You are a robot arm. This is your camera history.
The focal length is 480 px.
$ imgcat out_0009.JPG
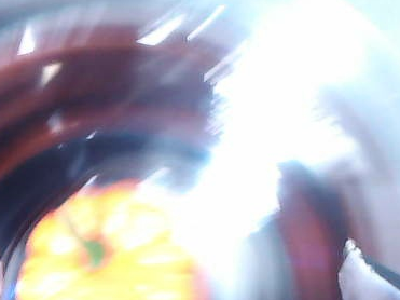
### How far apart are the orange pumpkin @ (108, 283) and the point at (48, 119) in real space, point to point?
109 mm

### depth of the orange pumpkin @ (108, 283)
185 mm

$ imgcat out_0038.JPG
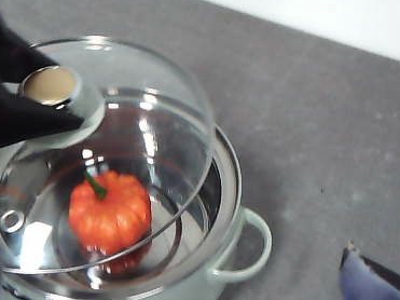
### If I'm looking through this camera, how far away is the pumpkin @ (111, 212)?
442 mm

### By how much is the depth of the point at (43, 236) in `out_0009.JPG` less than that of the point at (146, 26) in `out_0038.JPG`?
608 mm

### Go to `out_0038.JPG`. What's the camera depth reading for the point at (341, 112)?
692 mm

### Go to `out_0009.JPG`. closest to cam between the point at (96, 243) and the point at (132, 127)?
The point at (96, 243)

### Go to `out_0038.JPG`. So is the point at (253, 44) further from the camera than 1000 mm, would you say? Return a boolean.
False

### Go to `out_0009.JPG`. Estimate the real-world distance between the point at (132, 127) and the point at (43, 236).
100 mm

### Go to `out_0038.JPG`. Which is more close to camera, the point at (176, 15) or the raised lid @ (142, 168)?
The raised lid @ (142, 168)

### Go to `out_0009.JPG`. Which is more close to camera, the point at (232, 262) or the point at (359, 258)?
The point at (359, 258)

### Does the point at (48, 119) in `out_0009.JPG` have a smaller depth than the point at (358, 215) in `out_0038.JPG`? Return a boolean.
True

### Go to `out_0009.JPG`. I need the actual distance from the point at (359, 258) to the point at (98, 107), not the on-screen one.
179 mm

